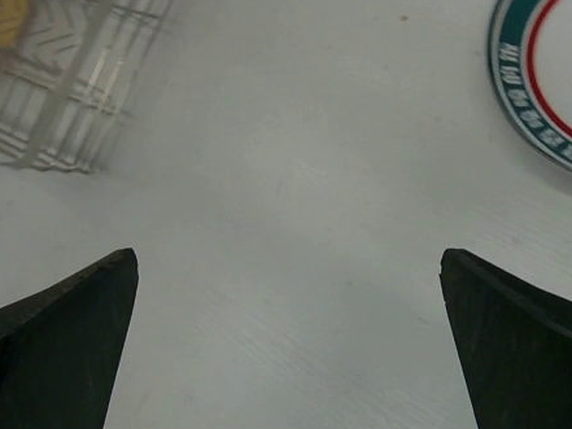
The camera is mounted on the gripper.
Is it the case that pixel (178,141) is closer to the camera than pixel (359,227)? Write 1 for yes and 0 for no.

0

Is it the case that pixel (123,154) is closer to the camera than pixel (432,79)? Write 1 for yes and 0 for no.

0

Is it the case that pixel (376,175) is closer to the camera than pixel (65,56)? Write 1 for yes and 0 for no.

1

What's the depth to pixel (407,208)?

~16 inches

